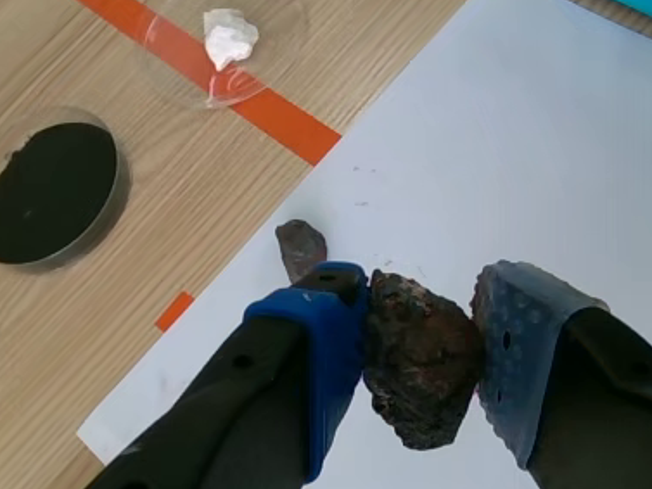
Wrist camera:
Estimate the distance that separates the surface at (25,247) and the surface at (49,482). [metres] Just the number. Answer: 0.116
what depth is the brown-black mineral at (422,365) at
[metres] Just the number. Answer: 0.137
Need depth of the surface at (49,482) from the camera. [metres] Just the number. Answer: 0.289
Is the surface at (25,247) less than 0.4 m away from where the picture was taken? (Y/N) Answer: Y
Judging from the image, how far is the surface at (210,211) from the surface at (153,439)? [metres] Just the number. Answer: 0.247
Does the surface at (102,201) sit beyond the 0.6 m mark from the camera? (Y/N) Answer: N
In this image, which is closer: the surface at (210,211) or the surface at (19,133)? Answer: surface at (210,211)
